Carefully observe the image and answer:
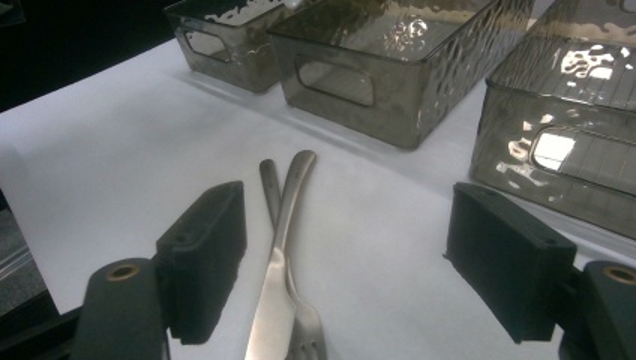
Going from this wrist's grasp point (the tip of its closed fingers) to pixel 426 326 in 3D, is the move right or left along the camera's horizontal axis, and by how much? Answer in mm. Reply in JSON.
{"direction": "right", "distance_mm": 48}

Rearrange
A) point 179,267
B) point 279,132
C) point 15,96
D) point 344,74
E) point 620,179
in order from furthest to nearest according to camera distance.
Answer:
1. point 15,96
2. point 279,132
3. point 344,74
4. point 620,179
5. point 179,267

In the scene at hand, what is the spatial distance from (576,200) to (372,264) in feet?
0.407

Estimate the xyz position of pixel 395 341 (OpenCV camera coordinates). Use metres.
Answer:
(0.040, 0.083, 0.166)

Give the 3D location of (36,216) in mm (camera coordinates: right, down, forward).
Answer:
(-238, 31, 274)

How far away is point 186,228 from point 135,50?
646 mm

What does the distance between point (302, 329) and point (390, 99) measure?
0.165 metres

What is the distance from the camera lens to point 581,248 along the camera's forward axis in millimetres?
186

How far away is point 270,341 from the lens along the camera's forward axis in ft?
0.520

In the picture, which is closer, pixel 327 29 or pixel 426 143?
pixel 426 143

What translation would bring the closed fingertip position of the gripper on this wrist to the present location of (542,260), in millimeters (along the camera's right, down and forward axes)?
(37, 10, -47)

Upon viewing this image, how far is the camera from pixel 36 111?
415 mm

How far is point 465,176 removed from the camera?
238 mm

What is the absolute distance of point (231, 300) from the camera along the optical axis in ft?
0.639

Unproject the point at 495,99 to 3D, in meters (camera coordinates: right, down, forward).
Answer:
(0.100, -0.045, 0.183)

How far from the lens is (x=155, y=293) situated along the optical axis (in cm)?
5.9

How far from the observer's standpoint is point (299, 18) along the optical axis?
0.312m

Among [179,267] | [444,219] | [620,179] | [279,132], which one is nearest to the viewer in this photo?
[179,267]

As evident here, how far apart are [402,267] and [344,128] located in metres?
0.147

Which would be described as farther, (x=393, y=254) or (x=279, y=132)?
(x=279, y=132)

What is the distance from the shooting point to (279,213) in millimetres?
230

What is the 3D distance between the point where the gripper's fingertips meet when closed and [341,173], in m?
0.146

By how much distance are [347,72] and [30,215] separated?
0.292 metres

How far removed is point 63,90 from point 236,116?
11.55 inches

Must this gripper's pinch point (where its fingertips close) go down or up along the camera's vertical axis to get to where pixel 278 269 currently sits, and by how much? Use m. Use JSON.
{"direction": "down", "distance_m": 0.045}

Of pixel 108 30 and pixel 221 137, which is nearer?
pixel 221 137

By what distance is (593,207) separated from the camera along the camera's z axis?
0.184m
